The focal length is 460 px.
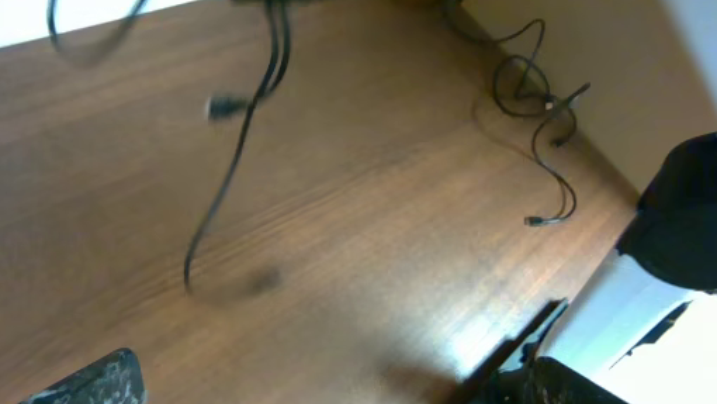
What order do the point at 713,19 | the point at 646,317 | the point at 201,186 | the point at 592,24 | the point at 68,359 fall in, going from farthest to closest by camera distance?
1. the point at 592,24
2. the point at 201,186
3. the point at 68,359
4. the point at 646,317
5. the point at 713,19

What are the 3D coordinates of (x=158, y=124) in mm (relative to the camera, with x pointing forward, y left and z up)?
(633, 281, 108)

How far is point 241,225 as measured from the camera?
1.971 feet

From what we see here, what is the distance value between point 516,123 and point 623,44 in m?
0.217

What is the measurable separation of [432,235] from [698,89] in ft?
1.679

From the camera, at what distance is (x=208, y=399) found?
0.491 metres

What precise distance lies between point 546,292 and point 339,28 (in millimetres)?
583

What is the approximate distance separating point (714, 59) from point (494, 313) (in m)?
0.487

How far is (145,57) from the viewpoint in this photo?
2.234 ft

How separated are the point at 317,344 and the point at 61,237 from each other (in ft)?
1.077

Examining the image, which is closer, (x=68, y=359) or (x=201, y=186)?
(x=68, y=359)

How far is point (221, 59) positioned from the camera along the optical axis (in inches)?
28.62

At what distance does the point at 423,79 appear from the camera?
863 mm

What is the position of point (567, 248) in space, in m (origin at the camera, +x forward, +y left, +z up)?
(0.781, -0.353, -0.079)

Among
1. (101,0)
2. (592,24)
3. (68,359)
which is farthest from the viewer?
(592,24)

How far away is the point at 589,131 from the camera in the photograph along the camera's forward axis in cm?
93.5

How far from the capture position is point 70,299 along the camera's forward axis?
491 millimetres

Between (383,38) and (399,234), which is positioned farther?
(383,38)

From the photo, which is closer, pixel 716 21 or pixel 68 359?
pixel 716 21

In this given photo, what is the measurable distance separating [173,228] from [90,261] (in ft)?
0.328

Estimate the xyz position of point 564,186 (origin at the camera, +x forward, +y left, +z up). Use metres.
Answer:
(0.853, -0.379, 0.028)

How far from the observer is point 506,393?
1.824 feet

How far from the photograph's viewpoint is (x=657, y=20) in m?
0.770
